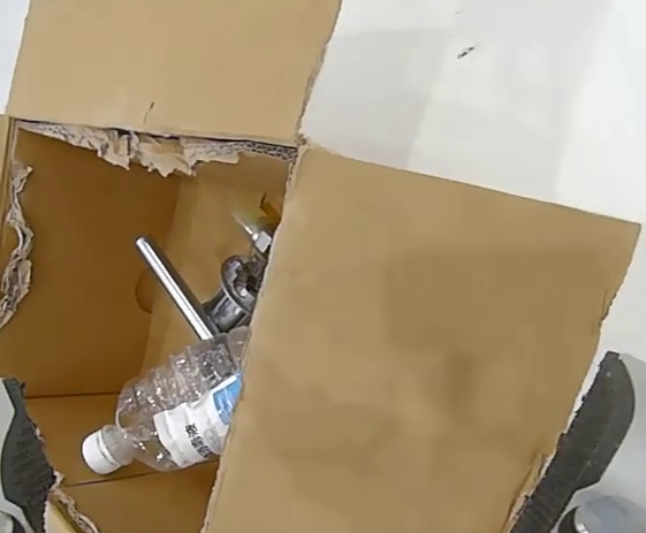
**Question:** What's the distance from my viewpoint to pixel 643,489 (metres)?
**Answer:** 0.076 metres.

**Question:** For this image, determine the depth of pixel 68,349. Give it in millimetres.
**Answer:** 466 millimetres.

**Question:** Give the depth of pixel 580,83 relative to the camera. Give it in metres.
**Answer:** 0.312 metres.

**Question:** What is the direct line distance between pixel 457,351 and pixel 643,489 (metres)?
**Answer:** 0.121 metres.

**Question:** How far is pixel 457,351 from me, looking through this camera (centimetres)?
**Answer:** 19.7 centimetres.

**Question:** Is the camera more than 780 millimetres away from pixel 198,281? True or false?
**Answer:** False.

